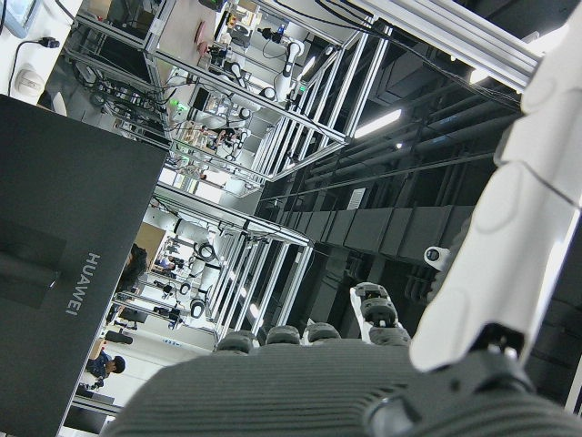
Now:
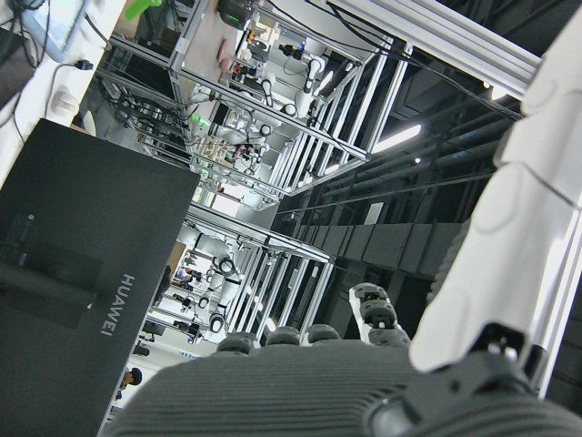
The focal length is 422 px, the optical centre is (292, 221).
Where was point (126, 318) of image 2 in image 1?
[92, 297]
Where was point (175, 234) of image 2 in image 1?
[142, 213]
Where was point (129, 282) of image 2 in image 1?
[94, 261]
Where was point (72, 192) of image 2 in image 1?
[33, 170]
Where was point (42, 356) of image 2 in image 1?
[5, 336]
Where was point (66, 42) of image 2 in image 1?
[28, 17]
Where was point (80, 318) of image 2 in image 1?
[43, 297]
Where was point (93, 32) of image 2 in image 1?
[58, 8]
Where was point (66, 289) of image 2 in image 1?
[28, 267]
